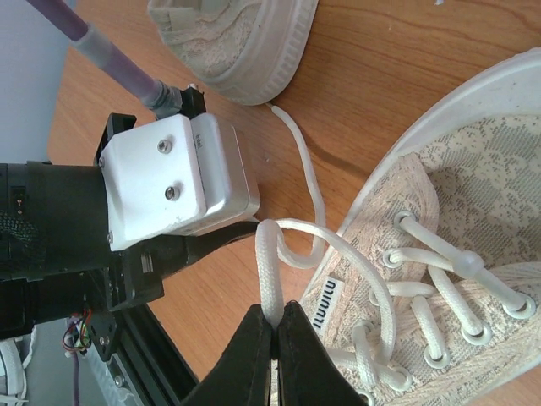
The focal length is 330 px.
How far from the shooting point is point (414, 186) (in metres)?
0.13

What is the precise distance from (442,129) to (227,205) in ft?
0.28

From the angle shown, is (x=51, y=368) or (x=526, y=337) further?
(x=51, y=368)

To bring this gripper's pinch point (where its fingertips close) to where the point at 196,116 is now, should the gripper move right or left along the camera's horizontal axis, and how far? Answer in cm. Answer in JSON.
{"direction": "left", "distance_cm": 3.1}

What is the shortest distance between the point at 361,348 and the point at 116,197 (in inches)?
4.63

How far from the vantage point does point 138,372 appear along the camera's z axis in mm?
361

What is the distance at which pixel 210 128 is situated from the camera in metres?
0.12

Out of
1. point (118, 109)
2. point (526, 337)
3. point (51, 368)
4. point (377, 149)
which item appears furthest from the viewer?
point (51, 368)

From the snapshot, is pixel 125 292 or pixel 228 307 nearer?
pixel 125 292

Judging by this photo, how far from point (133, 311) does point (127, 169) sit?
280mm

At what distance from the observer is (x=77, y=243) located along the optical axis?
0.16 metres

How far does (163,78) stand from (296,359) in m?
0.34

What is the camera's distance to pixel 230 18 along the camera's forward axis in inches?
7.96

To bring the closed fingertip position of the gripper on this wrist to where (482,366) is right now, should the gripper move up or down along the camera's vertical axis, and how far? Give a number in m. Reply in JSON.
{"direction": "down", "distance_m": 0.022}

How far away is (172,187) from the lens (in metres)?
0.12

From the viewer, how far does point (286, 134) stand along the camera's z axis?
0.23m

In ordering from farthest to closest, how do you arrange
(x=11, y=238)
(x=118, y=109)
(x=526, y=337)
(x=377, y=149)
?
(x=118, y=109) > (x=377, y=149) > (x=11, y=238) > (x=526, y=337)

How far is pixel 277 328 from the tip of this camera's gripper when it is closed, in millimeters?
18

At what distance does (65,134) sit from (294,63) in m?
0.44

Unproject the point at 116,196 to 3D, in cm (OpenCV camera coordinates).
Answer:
(-6.8, -0.3, 14.5)

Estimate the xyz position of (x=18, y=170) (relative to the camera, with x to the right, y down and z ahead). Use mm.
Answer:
(-115, -15, 149)

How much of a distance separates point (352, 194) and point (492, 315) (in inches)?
4.06

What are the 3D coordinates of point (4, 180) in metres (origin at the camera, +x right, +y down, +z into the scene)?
(-0.116, -0.010, 0.143)

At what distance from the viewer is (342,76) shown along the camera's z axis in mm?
206

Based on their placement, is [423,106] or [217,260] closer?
[423,106]

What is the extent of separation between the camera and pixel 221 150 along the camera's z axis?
4.84 inches

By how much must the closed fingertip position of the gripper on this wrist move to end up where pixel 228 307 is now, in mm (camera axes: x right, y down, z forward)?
(-35, 51, 172)
